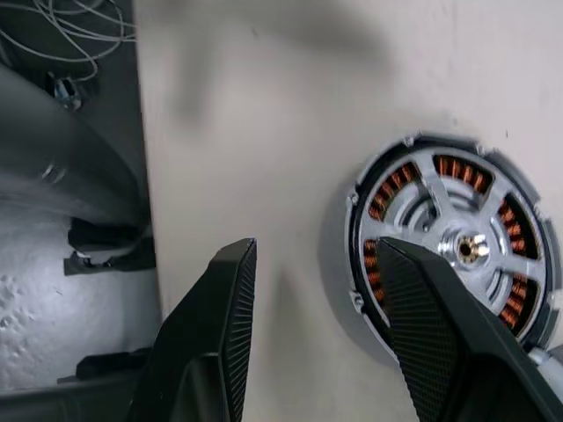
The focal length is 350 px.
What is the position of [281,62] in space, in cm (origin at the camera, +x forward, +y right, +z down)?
(15.7, 0.2, -6.7)

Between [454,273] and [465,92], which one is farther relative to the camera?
[465,92]

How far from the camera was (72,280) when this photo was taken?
2.379ft

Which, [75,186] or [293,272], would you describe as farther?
[75,186]

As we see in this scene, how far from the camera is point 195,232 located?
0.135m

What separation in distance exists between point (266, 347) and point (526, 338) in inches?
3.79

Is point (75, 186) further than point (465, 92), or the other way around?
point (75, 186)

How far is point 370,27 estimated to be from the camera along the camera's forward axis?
0.175m

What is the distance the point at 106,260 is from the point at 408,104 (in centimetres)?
70.1

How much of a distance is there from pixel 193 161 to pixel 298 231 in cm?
5.1

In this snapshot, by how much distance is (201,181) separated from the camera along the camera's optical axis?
0.139 metres

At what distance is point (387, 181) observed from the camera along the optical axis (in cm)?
13.2

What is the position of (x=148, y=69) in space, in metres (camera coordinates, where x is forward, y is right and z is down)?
(0.144, -0.054, -0.059)

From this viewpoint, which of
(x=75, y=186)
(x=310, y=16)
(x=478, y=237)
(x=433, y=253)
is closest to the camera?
(x=433, y=253)

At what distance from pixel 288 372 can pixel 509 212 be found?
4.21 inches

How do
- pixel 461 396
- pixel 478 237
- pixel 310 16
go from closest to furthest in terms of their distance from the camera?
pixel 461 396
pixel 478 237
pixel 310 16

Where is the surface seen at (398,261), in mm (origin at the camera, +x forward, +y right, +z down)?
(87, 30, 13)

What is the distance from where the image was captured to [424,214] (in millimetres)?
132

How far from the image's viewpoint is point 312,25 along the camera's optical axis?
165mm

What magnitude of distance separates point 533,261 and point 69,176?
0.330 m

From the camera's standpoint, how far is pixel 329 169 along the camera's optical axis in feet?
0.499

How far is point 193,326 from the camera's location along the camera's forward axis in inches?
2.50
